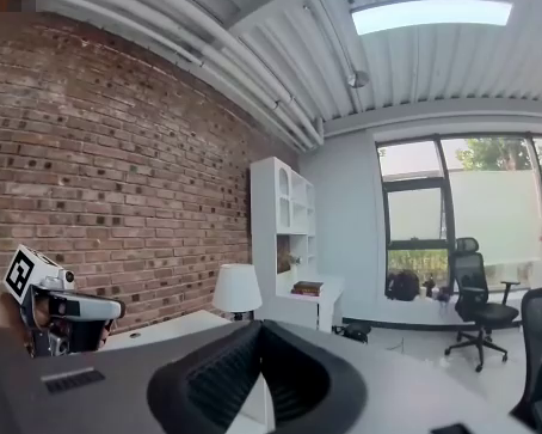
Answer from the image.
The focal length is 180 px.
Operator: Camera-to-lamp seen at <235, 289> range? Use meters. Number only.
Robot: 0.66
